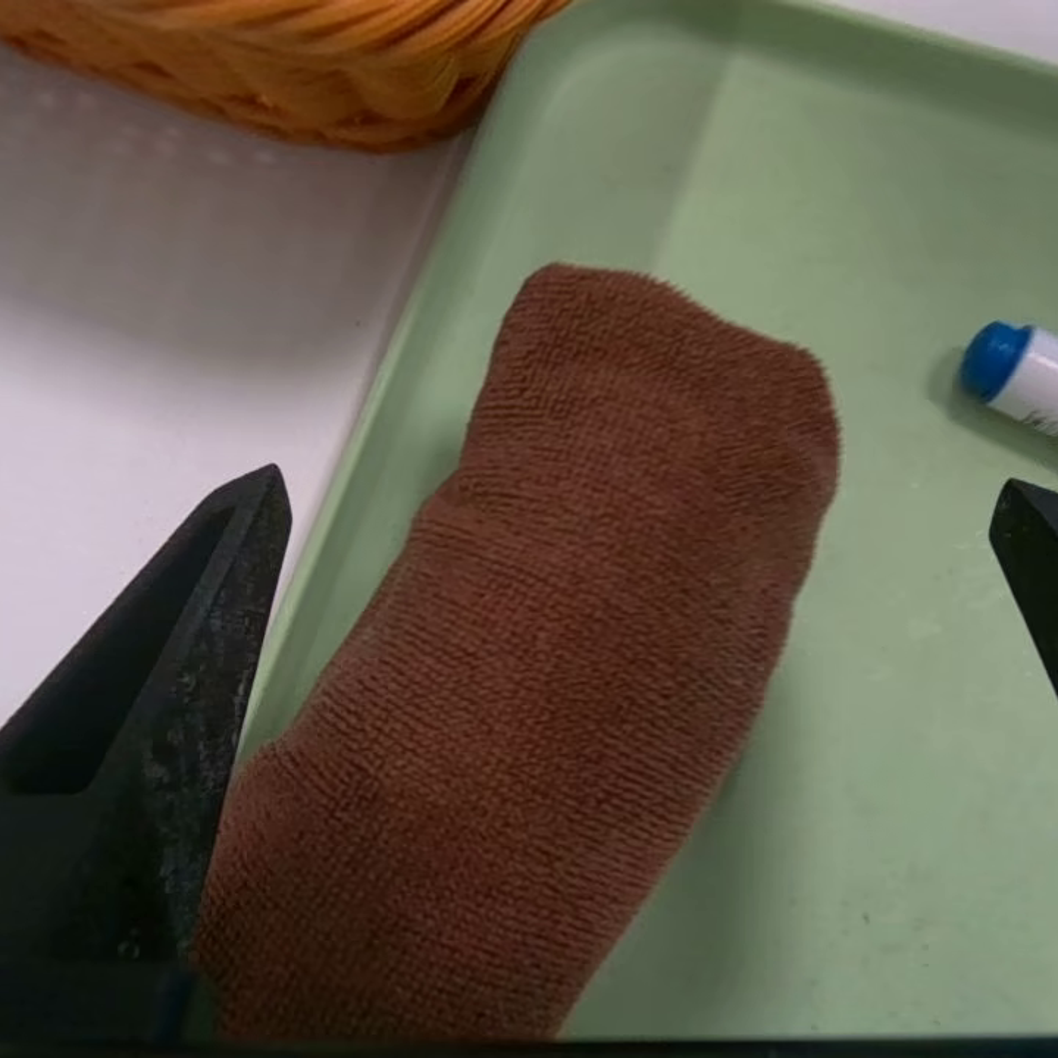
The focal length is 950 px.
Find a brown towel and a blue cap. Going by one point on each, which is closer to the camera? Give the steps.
Brown towel: pixel (468, 805), depth ≈ 11.5 cm
Blue cap: pixel (997, 347), depth ≈ 17.7 cm
Depths: 11.5 < 17.7
Answer: brown towel
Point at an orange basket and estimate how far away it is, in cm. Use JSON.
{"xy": [331, 90], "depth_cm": 17.5}
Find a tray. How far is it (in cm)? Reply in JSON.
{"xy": [886, 185], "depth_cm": 20.2}
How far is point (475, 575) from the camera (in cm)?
12.6
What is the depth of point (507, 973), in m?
0.116
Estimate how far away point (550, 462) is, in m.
0.128
